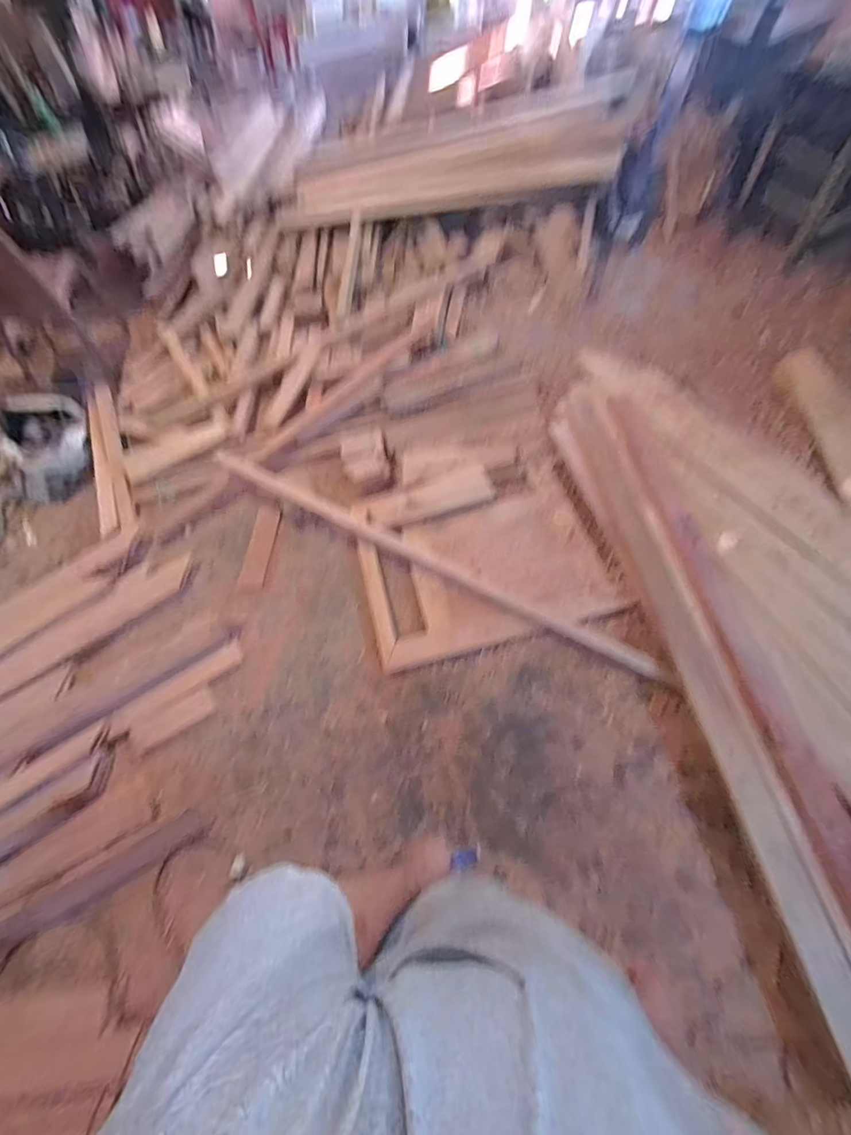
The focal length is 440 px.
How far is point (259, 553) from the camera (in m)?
1.834
